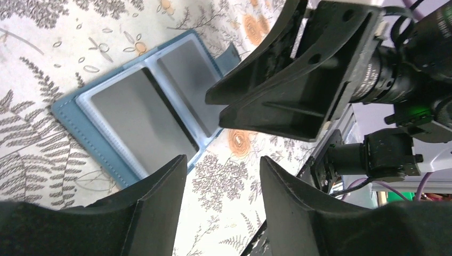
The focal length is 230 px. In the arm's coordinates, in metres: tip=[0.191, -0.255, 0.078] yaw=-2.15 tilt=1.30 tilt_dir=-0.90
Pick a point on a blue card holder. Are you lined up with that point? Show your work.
Blue card holder: at (68, 112)
Spot straight below the gripper: (163, 167)
Error right in the image ≈ -0.077 m
Error up in the image ≈ 0.028 m
Image right, in the arm's axes = (cos(yaw), sin(yaw)) = (cos(-2.15), sin(-2.15)) = (-0.547, -0.837)
Image up, in the arm's axes = (-sin(yaw), cos(yaw)) = (0.837, -0.547)
Move = error right × image right + error up × image up = -0.077 × (-0.547, -0.837) + 0.028 × (0.837, -0.547) = (0.066, 0.049) m
New position = tip + move = (0.191, -0.255) + (0.066, 0.049) = (0.257, -0.206) m
Distance to move = √(0.066² + 0.049²) = 0.082 m
Lined up (within 0.02 m)? 0.082 ≥ 0.02, so no
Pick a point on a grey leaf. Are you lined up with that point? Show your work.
Grey leaf: at (21, 106)
Spot straight below the gripper: (163, 167)
Error right in the image ≈ -0.099 m
Error up in the image ≈ 0.026 m
Image right, in the arm's axes = (cos(yaw), sin(yaw)) = (cos(-2.15), sin(-2.15)) = (-0.547, -0.837)
Image up, in the arm's axes = (-sin(yaw), cos(yaw)) = (0.837, -0.547)
Move = error right × image right + error up × image up = -0.099 × (-0.547, -0.837) + 0.026 × (0.837, -0.547) = (0.076, 0.069) m
New position = tip + move = (0.191, -0.255) + (0.076, 0.069) = (0.267, -0.186) m
Distance to move = √(0.076² + 0.069²) = 0.103 m
Lined up (within 0.02 m)? 0.103 ≥ 0.02, so no
